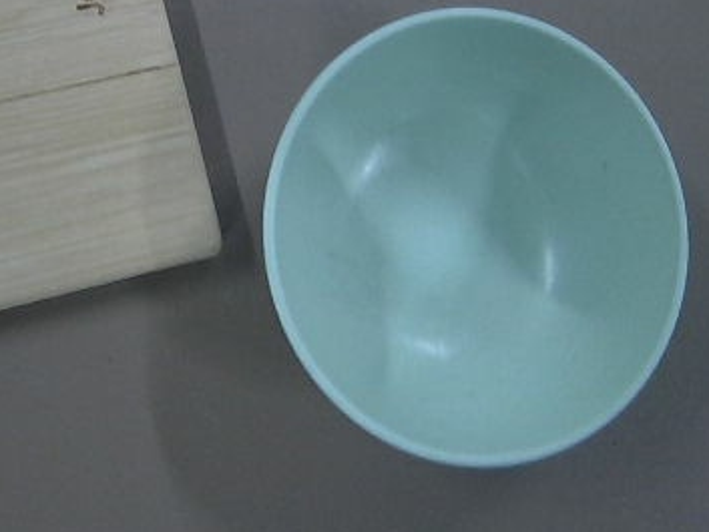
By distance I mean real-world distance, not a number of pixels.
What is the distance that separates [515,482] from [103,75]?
202mm

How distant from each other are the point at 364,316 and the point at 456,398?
4.1 cm

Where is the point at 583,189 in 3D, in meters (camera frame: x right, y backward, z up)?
(0.078, -0.328, 0.026)

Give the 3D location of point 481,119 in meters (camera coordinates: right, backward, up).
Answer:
(0.044, -0.330, 0.051)

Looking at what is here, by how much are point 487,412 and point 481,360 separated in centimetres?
2.5

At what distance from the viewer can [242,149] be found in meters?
0.323

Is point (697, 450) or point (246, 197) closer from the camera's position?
point (246, 197)

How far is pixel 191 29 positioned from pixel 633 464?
22.4 centimetres

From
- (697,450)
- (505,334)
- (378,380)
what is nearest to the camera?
(378,380)

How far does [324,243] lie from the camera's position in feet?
1.044

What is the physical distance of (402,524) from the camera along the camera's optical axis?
33.4 centimetres

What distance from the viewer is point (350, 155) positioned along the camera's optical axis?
0.323 meters

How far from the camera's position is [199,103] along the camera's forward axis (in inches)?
12.56

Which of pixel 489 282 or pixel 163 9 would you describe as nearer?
pixel 163 9

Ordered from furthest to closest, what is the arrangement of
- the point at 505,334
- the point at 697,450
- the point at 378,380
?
the point at 697,450, the point at 505,334, the point at 378,380

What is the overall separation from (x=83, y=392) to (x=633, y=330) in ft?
0.586

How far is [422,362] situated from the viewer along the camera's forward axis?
33.0 centimetres

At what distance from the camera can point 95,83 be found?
11.54 inches

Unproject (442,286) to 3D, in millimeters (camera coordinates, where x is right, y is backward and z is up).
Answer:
(31, -339, -7)

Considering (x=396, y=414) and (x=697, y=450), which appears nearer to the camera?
(x=396, y=414)

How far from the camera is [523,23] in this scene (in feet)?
0.955

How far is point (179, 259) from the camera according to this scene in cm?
30.0

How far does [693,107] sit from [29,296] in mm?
258
